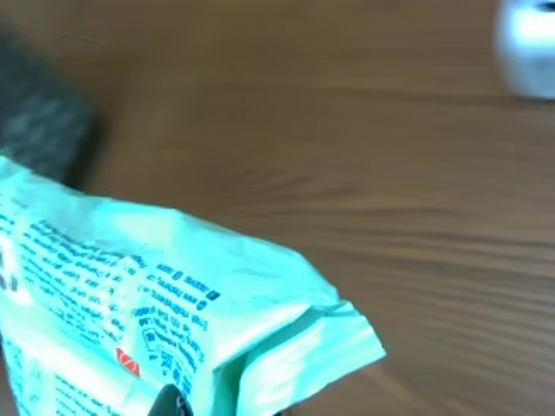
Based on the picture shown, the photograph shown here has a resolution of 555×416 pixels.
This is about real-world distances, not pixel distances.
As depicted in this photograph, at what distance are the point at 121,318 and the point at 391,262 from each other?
32.0 centimetres

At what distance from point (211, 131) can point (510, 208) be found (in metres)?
0.309

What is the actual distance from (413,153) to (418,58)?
9.1 cm

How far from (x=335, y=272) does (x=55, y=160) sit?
0.362m

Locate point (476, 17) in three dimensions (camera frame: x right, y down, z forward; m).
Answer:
(0.156, -0.151, 0.459)

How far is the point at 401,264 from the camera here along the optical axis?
39.9 cm

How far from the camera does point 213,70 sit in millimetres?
624

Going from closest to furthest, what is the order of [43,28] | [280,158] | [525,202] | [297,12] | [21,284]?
[21,284] → [525,202] → [280,158] → [297,12] → [43,28]

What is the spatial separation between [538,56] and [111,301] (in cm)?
33.9

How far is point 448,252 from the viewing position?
1.263 ft

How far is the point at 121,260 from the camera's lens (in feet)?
0.349

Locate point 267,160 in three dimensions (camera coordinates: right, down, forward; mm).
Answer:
(-11, -44, 514)

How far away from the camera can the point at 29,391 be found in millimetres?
134

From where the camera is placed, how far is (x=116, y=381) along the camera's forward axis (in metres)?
0.110

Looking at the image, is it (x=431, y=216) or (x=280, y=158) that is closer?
(x=431, y=216)

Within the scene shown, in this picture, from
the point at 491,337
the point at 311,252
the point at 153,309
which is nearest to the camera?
the point at 153,309

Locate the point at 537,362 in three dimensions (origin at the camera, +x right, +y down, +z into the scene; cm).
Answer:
(14.7, 8.8, 32.9)

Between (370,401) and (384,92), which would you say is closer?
(370,401)

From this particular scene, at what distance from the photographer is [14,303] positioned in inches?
5.29

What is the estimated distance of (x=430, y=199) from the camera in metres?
0.410

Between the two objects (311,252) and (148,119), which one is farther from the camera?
(148,119)

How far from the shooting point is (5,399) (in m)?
0.577
